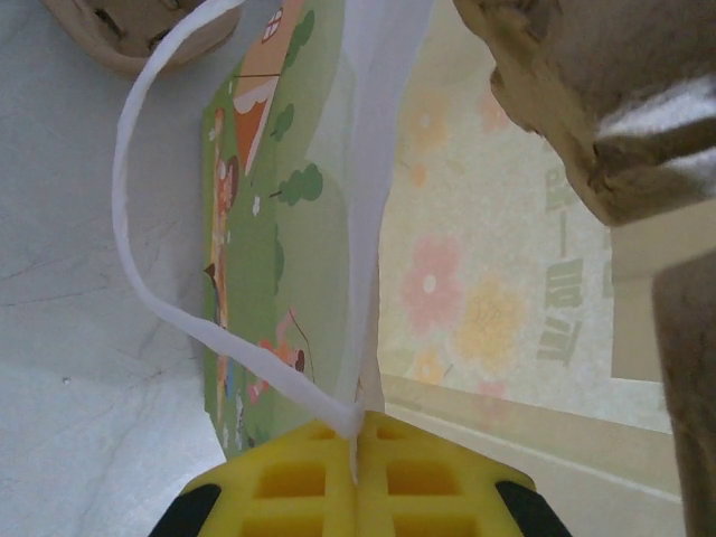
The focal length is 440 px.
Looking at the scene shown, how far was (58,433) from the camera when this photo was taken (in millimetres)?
273

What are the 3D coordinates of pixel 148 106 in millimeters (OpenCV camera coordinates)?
(-140, -112, 300)

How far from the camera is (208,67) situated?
12.52 inches

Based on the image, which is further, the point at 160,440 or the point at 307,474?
the point at 160,440

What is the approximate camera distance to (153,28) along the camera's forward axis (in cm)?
29.1

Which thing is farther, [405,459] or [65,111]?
[65,111]

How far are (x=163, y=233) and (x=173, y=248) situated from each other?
0.041ft

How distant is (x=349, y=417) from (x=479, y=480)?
2.6 cm

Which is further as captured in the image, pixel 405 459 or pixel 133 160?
pixel 133 160

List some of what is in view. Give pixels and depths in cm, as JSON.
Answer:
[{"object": "white handle", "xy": [122, 213], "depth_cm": 28.8}]

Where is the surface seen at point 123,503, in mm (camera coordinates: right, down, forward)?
(-150, 154, 287)

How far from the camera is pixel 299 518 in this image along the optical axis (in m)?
0.058

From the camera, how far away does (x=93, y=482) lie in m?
0.280

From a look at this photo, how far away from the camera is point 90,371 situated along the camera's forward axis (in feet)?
0.922

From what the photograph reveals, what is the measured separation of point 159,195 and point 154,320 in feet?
0.283

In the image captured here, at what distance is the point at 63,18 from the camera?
235 millimetres

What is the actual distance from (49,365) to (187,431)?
9.7 centimetres

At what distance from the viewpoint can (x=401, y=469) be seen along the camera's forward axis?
70mm
